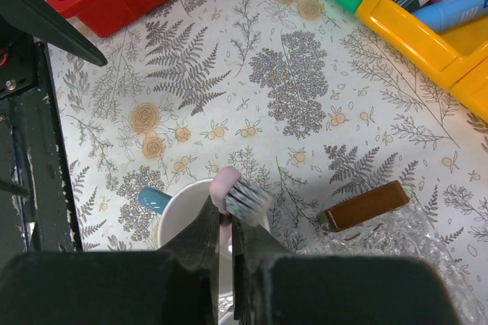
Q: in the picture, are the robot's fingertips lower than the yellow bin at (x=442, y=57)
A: yes
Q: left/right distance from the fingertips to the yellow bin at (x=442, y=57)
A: right: 197 millimeters
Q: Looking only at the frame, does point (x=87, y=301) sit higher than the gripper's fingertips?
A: no
